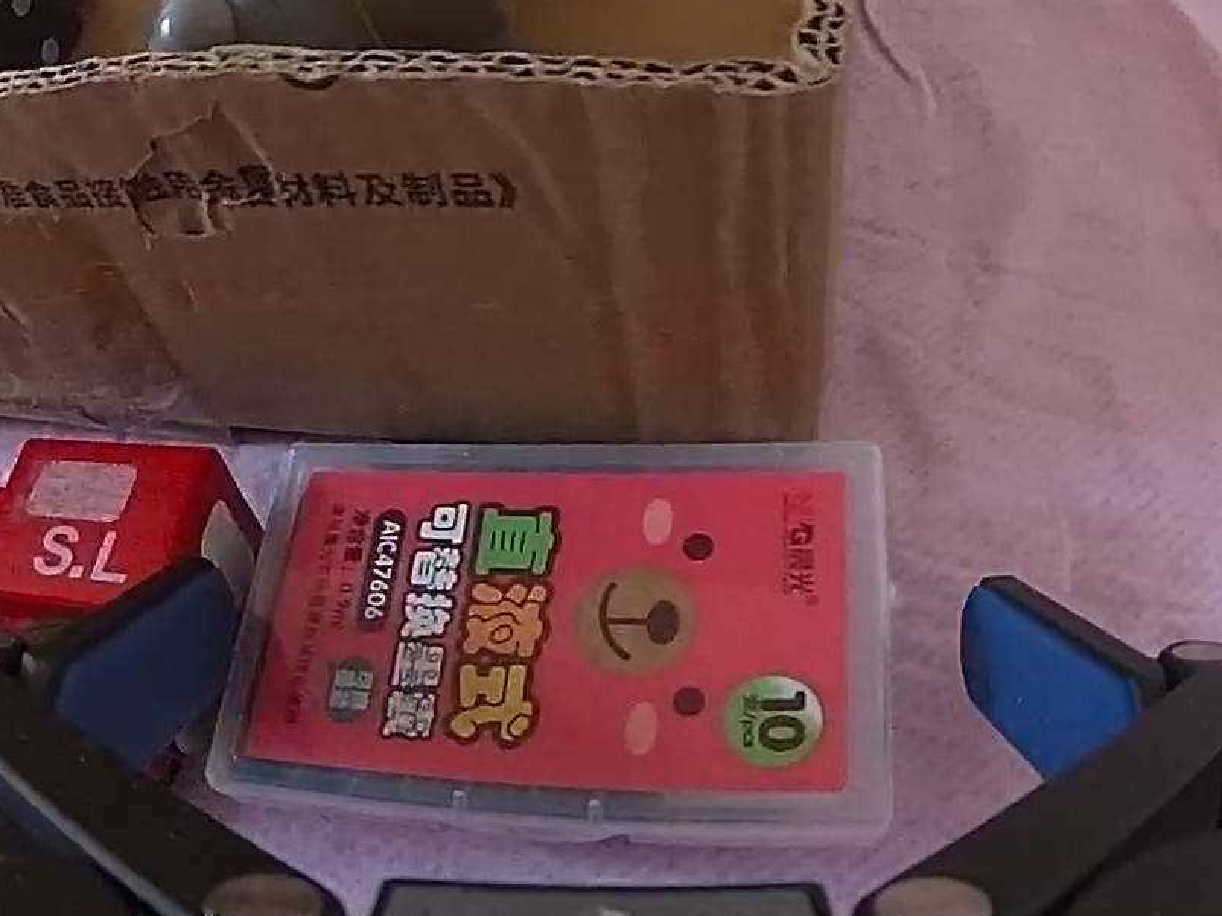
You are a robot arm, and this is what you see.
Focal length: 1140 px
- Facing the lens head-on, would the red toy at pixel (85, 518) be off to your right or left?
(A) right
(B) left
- (A) right
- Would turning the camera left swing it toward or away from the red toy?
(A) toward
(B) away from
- (A) toward
